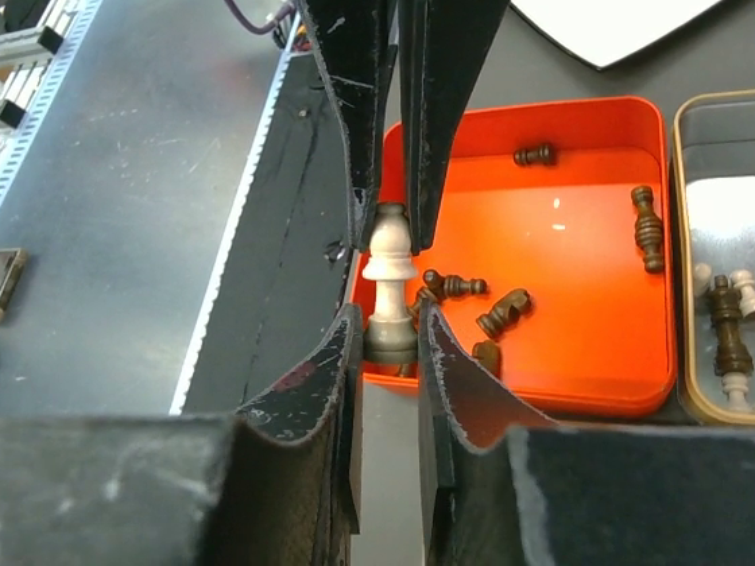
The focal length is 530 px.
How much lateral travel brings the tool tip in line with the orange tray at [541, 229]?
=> Right: 0.10 m.
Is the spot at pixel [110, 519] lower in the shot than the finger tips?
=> Yes.
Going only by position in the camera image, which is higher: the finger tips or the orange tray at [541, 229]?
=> The orange tray at [541, 229].
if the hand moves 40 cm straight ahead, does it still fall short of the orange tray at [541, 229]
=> No.
